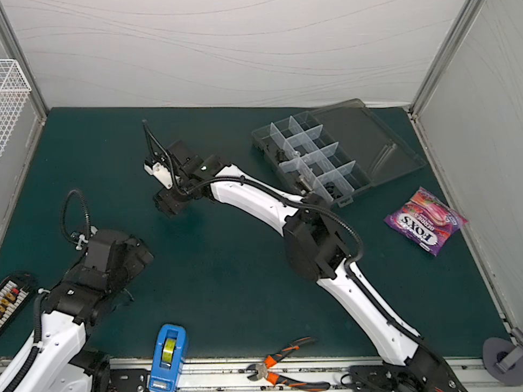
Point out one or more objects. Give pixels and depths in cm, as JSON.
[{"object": "clear compartment organizer box", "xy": [341, 145], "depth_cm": 110.8}, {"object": "screwdriver bit set case", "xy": [13, 290], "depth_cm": 86.1}, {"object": "pink Fox's candy bag", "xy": [428, 221], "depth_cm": 96.6}]
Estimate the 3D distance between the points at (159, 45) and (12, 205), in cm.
59.5
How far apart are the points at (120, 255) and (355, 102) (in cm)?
91.9
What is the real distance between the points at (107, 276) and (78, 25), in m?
0.69
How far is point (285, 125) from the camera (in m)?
1.17
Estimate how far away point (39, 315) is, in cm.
55.1
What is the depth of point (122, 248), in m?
0.67
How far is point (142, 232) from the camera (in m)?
1.05
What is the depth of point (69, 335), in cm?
53.7
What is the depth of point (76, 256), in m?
0.66
